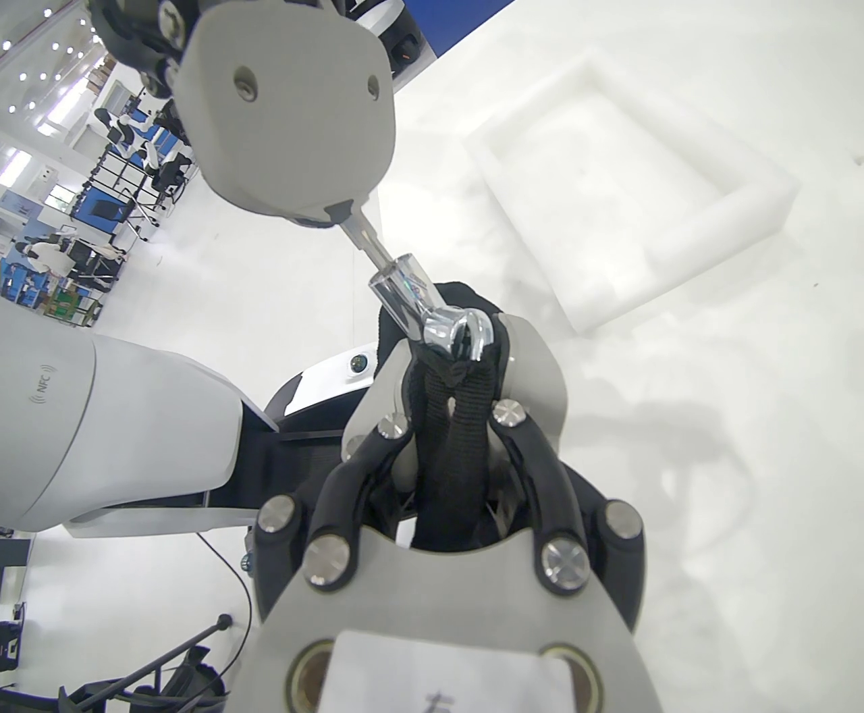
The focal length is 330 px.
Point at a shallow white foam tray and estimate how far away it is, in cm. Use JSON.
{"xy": [625, 192], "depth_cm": 27.4}
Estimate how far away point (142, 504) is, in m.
0.36
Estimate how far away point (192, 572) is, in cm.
147.8
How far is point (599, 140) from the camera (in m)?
0.30
